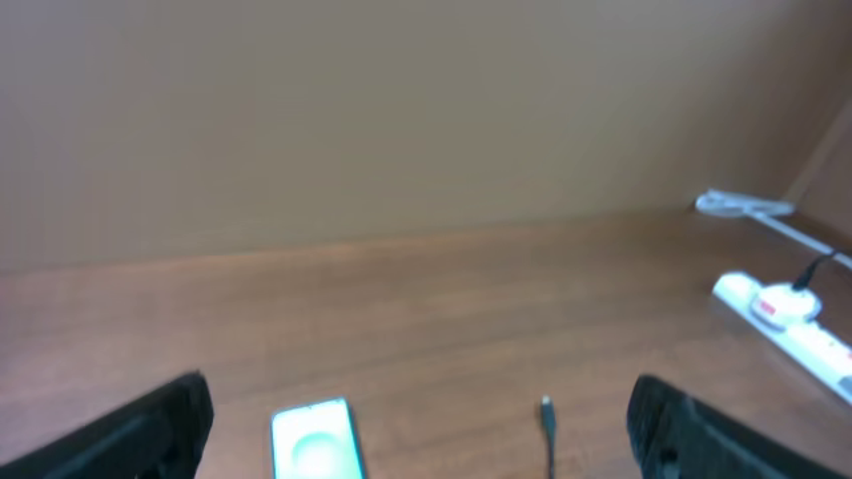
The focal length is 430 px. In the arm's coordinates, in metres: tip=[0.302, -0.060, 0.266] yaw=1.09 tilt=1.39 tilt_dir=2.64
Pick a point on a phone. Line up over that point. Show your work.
Phone: at (314, 439)
Going straight down, the gripper lands: below the image
Error right in the image ≈ -0.069 m
Error up in the image ≈ 0.140 m
Image right, in the arm's axes = (cos(yaw), sin(yaw)) = (cos(1.09), sin(1.09)) = (0.462, 0.887)
Image up, in the arm's axes = (-sin(yaw), cos(yaw)) = (-0.887, 0.462)
Move = error right × image right + error up × image up = -0.069 × (0.462, 0.887) + 0.140 × (-0.887, 0.462) = (-0.156, 0.003) m
Target = tip + move = (0.302, -0.060) + (-0.156, 0.003) = (0.146, -0.057) m
Length of the move = √((-0.156)² + 0.003²) = 0.156 m
Lined up already (within 0.02 m)? 0.156 ≥ 0.02, so no
